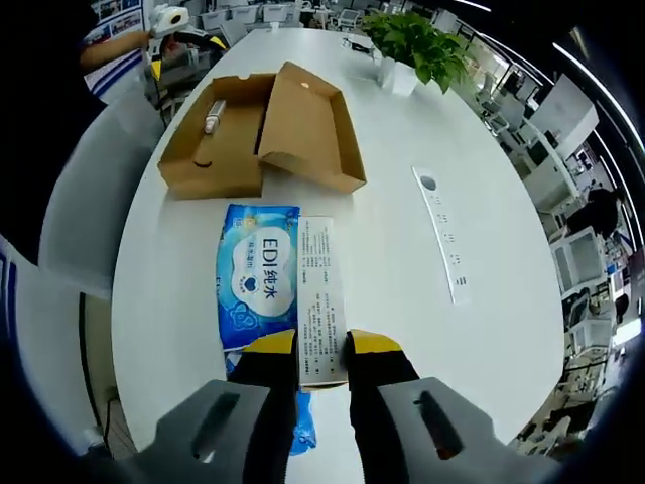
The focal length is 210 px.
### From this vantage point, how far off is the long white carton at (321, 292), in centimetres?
12.2cm.

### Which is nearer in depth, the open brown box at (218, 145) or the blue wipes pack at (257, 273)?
The blue wipes pack.

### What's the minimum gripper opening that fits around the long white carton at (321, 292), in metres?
0.026m.

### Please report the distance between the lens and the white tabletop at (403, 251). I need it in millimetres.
322mm.

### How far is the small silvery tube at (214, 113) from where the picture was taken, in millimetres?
360mm.

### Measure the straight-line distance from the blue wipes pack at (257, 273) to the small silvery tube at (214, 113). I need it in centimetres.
37.4cm.

